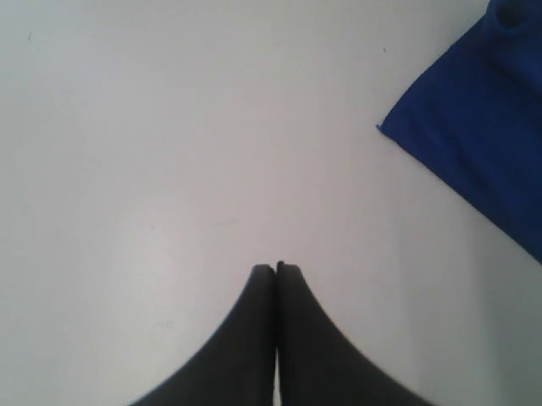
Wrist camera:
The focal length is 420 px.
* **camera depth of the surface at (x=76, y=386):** 0.339 metres
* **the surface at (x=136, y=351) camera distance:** 0.347 metres
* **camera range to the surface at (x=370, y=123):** 0.400 metres
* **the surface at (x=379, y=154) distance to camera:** 0.390 metres
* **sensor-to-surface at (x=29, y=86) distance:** 0.437 metres
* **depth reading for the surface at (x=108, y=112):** 0.422 metres
